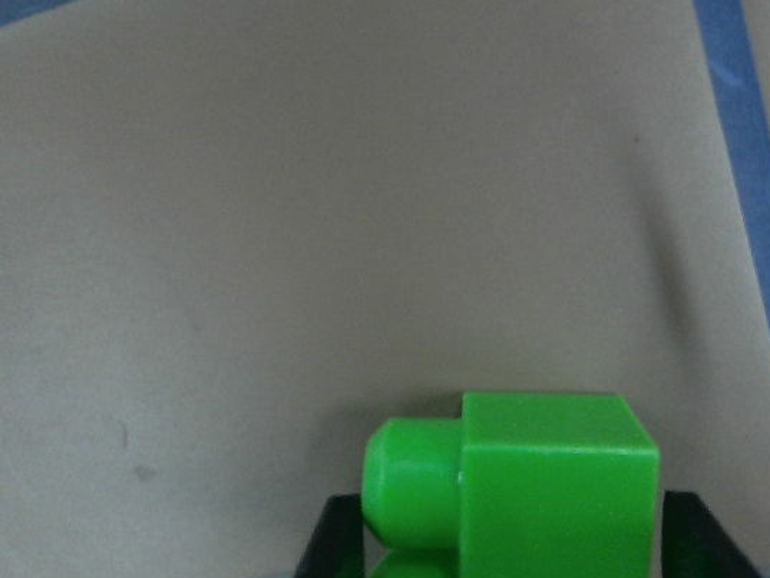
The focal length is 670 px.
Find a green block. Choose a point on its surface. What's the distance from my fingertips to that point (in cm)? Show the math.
Where the fingertips would meet: at (510, 522), depth ≈ 16.0 cm
Green block: at (534, 486), depth ≈ 12.8 cm
Forward = object depth - fingertip depth = 12.8 - 16.0 = -3.2 cm
Right of the fingertips ≈ 0.2 cm
Down from the fingertips ≈ -1.8 cm
Total distance = √(forward² + right² + down²) = √((-3.2)² + 0.2² + (-1.8)²) = 3.7 cm
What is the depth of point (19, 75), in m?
0.144
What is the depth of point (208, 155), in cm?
14.8
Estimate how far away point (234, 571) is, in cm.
16.8
